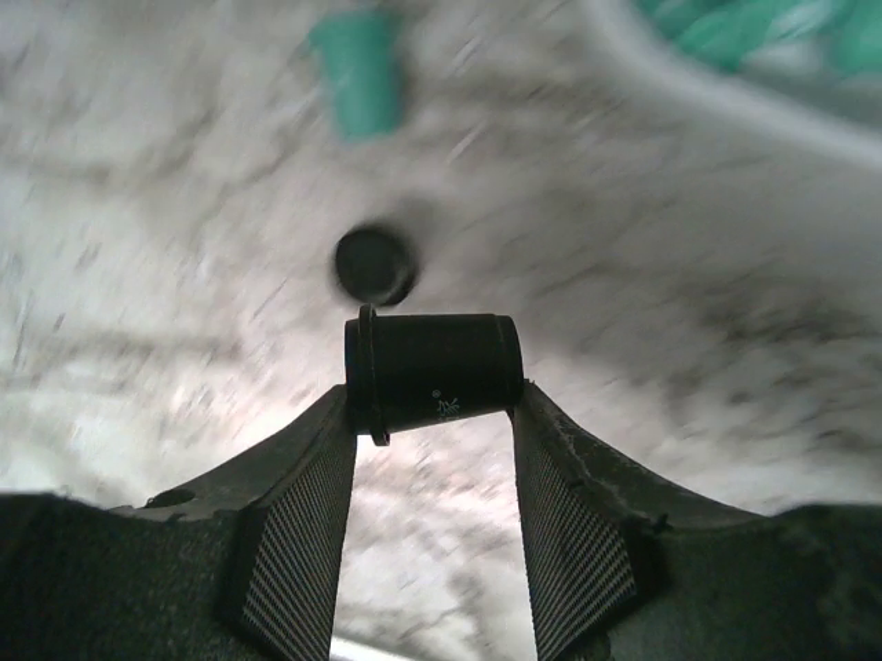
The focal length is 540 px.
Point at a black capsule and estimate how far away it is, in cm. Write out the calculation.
Location: (433, 364)
Endpoints: (346, 376), (522, 376)
Size in the image = 522 - 346 = 176 px
Physical size ~ 4.6 cm
Depth = focal length * physical size / size in the image = 540 * 4.6 / 176 = 14.1 cm
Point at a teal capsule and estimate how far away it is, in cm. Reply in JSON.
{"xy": [357, 76], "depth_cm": 20.0}
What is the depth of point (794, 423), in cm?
24.4
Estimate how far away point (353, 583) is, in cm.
25.9
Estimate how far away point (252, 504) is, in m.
0.07
